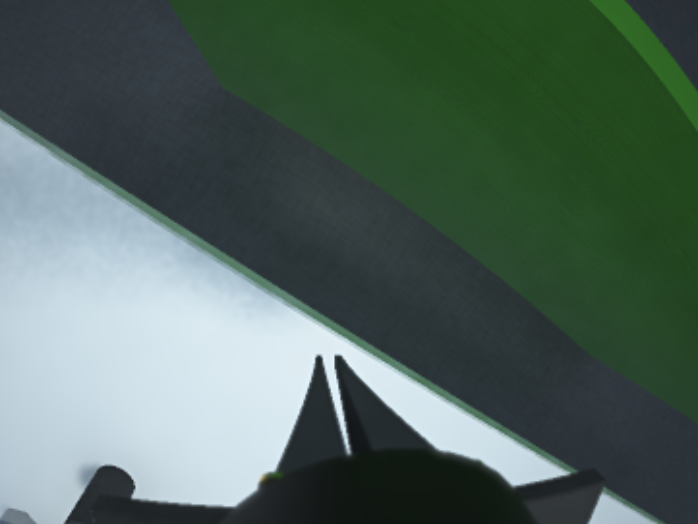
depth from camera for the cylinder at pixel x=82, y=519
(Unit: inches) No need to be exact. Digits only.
8
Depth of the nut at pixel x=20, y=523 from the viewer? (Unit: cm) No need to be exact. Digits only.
25
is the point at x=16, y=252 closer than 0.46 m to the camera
yes
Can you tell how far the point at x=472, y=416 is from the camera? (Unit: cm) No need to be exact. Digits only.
31
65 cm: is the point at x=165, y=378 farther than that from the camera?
no
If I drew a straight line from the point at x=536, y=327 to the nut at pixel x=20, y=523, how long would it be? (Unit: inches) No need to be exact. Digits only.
54
